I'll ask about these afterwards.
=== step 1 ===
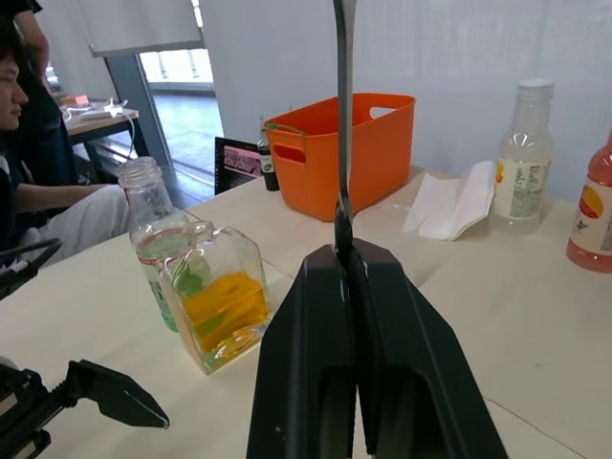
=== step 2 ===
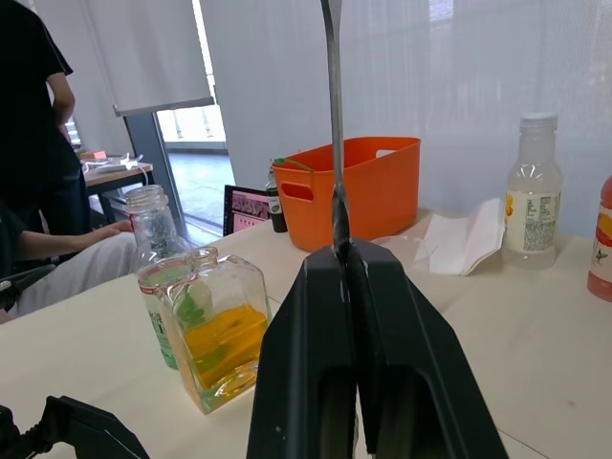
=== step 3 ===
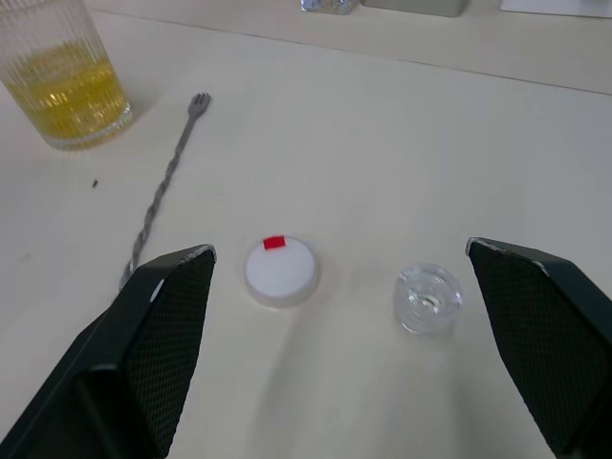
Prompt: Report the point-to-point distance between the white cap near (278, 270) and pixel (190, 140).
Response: About 14.4 centimeters.

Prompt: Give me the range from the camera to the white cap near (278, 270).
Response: About 19.3 centimeters.

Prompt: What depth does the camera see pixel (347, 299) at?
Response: About 18.9 centimeters.

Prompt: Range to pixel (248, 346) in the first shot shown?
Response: About 39.0 centimeters.

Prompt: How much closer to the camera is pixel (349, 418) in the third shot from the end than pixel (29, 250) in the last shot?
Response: 15.8 centimeters.

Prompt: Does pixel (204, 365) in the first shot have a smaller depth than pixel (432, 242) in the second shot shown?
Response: Yes.

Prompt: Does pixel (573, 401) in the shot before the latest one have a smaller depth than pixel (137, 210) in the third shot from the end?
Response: Yes.

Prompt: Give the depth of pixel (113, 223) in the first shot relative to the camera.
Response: About 110.8 centimeters.

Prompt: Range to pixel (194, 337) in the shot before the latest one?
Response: About 32.3 centimeters.

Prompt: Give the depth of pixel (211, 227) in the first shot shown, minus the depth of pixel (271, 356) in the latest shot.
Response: 18.5 centimeters.

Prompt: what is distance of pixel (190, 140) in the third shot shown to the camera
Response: About 28.0 centimeters.

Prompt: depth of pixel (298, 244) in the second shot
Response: About 63.6 centimeters.

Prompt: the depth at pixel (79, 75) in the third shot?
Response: About 24.7 centimeters.

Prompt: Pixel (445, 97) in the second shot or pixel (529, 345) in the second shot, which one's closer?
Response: Pixel (529, 345) in the second shot.

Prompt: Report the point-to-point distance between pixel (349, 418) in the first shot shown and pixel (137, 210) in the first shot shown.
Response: About 34.9 centimeters.

